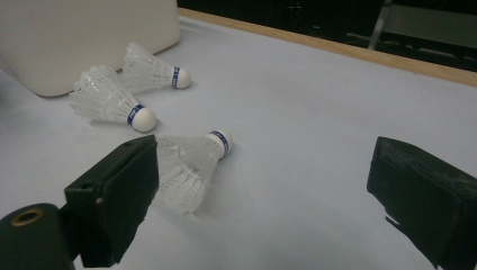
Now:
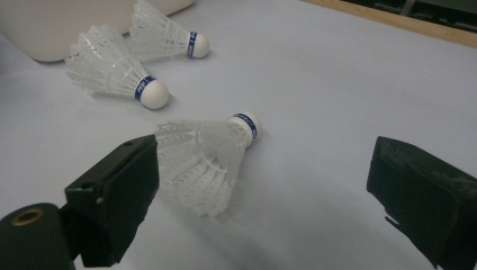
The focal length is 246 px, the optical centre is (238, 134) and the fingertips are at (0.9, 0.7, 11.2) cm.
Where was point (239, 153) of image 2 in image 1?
[213, 162]
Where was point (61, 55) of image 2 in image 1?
[62, 91]
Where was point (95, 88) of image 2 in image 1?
[93, 116]
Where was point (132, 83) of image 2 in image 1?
[125, 111]
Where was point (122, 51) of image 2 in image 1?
[116, 85]
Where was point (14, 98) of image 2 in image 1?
[20, 128]
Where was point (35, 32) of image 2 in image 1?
[42, 72]
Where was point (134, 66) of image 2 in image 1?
[127, 97]
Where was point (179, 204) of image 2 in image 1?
[165, 206]
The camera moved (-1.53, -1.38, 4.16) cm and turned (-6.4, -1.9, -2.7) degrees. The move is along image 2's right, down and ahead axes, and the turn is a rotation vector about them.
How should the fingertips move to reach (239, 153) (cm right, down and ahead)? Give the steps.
Same point in image 1: (213, 162)
Lens distortion: small
Corrected for the turn = (213, 162) rotated by (6.4, 1.9, 2.7) degrees = (221, 133)
Shift in y = 133 - 153 = -20 px
Pixels from centre = 133 - 134 = -1 px
Depth = (focal length · move down - pixels from centre · move ahead) / shift = (246 · (-1.38) - (-1) · 4.16) / (-20) = (-339.48 - (-4.16)) / (-20) = -335.32 / (-20) = 16.8 cm
Right of the camera = (x - centre x) · depth / focal length = (239 - 238) · 16.8 / 246 = 0.1 cm
Down from the camera = (y - centre y) · depth / focal length = (153 - 134) · 16.8 / 246 = 1.3 cm
From the fingertips = (right, down, depth) - fingertips = (0.1, 1.3, 16.8) - (0.9, 0.7, 11.2) = (-0.8, 0.6, 5.6) cm
Is that point where the fingertips would close? no
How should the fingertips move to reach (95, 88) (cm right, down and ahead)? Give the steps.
Same point in image 1: (93, 116)
Lens distortion: small
Corrected for the turn = (93, 116) rotated by (6.4, 1.9, 2.7) degrees = (103, 82)
Shift in x = 103 - 95 = 8 px, too small to triangulate
Depth ≈ 21.4 cm
Right of the camera ≈ -12.6 cm
Down from the camera ≈ -4.1 cm
From the fingertips = (right, down, depth) - fingertips = (-12.6, -4.1, 21.4) - (0.9, 0.7, 11.2) = (-13.5, -4.8, 10.2) cm
Is that point where the fingertips would close? no
